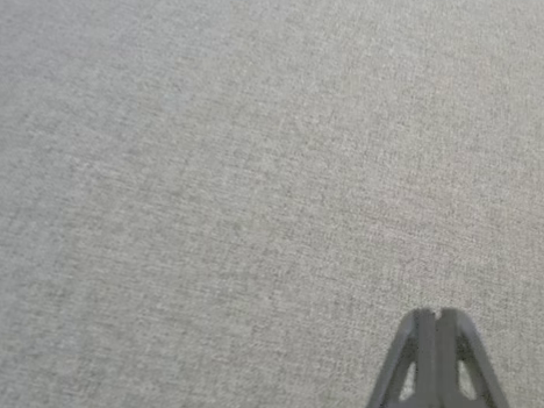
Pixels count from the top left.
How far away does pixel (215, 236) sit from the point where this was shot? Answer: 186 mm
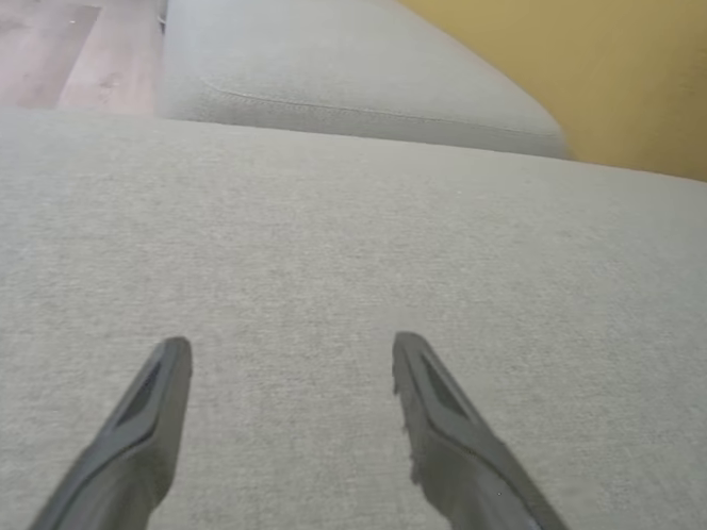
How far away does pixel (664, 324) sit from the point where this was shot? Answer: 314 mm
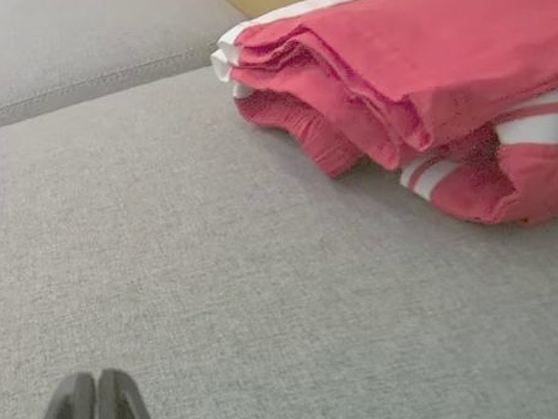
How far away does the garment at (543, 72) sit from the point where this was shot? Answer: 232 mm
